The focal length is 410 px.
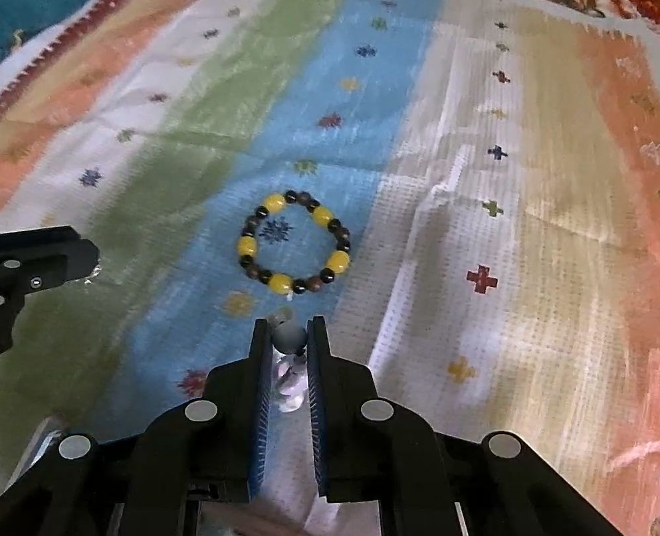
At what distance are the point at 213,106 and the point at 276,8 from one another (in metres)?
0.202

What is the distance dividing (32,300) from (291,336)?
247 millimetres

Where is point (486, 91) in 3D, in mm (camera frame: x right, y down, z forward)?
(149, -161, 338)

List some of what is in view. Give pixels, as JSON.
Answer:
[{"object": "yellow-and-dark bead bracelet", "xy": [294, 249]}, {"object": "pale bead bracelet", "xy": [288, 342]}]

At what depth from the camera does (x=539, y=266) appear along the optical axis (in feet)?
0.809

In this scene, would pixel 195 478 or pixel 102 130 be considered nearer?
pixel 195 478

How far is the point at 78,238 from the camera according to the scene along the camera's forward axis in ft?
0.556

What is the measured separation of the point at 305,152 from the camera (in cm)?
31.4

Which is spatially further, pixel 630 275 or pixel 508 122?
pixel 508 122

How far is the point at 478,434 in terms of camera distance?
0.202 metres

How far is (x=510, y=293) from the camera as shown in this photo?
0.239 metres

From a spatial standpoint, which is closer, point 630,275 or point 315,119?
point 630,275

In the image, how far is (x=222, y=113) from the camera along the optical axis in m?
0.347

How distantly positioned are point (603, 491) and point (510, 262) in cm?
16.3

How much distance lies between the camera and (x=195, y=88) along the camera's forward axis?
370 millimetres

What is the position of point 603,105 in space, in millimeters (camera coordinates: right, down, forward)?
(290, -161, 332)

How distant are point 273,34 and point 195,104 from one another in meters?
0.138

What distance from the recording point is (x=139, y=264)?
0.892 ft
